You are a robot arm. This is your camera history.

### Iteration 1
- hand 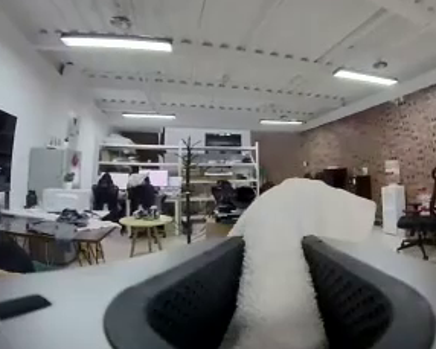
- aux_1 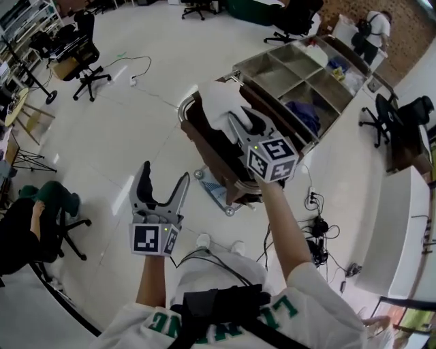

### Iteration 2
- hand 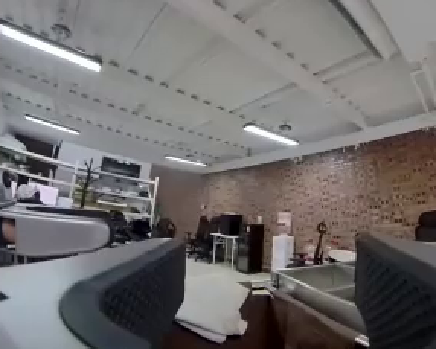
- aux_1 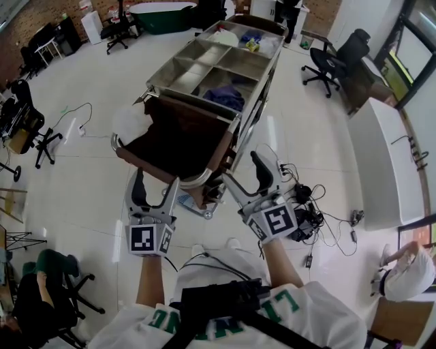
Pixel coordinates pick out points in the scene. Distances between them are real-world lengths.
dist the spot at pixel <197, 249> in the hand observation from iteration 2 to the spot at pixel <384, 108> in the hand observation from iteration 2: 17.6 feet.
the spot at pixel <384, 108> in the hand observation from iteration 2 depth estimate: 9.3 feet.
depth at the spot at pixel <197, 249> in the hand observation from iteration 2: 20.1 feet.
